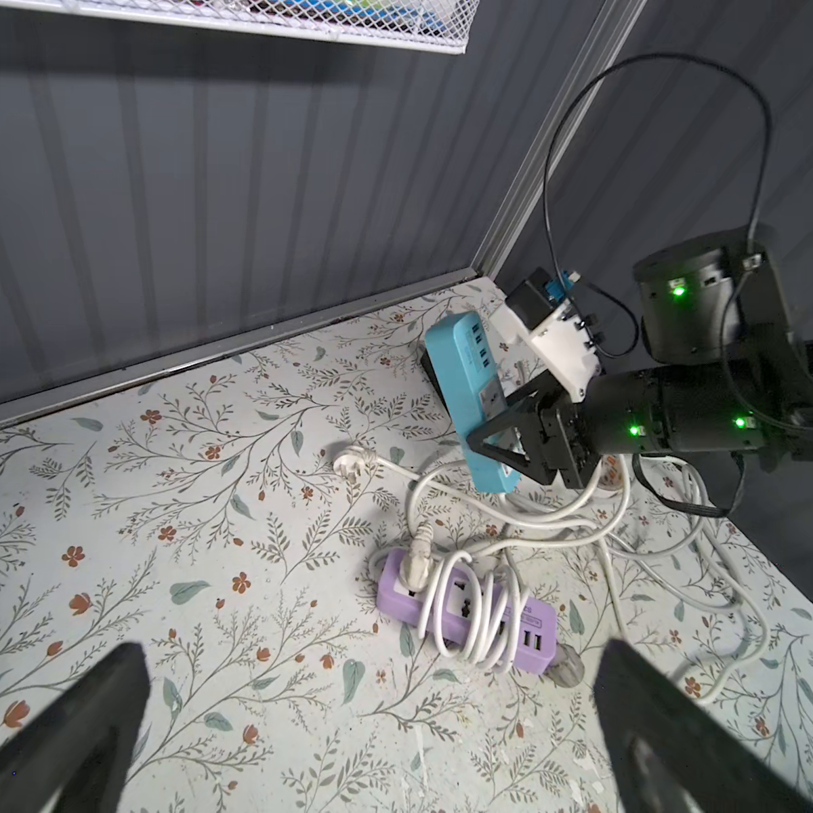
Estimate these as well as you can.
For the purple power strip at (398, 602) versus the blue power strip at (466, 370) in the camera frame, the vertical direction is down.
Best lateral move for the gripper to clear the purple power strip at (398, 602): left.
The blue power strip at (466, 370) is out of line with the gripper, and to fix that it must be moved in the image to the left.
